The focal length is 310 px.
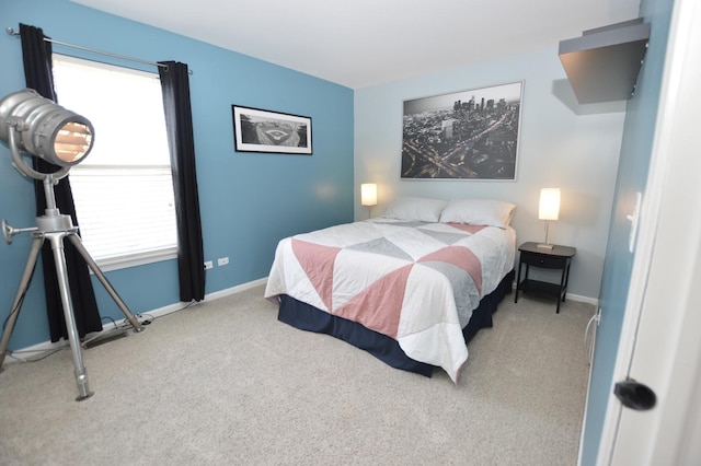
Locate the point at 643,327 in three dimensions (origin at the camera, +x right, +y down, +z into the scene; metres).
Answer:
(0.43, 0.14, 0.45)

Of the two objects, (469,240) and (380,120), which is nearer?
(469,240)

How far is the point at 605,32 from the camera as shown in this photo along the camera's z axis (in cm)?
118

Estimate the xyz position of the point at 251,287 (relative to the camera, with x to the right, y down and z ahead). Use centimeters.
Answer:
(-115, 63, 355)

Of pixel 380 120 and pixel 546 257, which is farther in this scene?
pixel 380 120

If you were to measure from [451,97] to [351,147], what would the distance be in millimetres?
1552

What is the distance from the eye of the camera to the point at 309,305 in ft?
8.38

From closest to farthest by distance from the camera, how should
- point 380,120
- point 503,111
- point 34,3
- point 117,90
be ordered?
1. point 34,3
2. point 117,90
3. point 503,111
4. point 380,120

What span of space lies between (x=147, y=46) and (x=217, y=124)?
78 centimetres

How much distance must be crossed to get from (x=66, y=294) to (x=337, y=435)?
1.82m

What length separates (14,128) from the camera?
5.79ft

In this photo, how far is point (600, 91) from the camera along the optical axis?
2086 mm

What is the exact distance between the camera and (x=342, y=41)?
9.46 feet

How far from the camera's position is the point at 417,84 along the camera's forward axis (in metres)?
3.88

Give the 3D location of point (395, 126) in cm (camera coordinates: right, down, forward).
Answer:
(61, -144, 415)

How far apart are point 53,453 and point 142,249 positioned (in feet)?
5.28

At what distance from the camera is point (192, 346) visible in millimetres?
2359

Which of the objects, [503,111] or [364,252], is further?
[503,111]

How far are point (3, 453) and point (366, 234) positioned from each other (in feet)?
8.22

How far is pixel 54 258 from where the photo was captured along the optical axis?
2.01 m

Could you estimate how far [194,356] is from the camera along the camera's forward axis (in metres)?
2.23

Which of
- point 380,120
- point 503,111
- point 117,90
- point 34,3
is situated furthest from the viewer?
point 380,120

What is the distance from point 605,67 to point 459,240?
1.47m
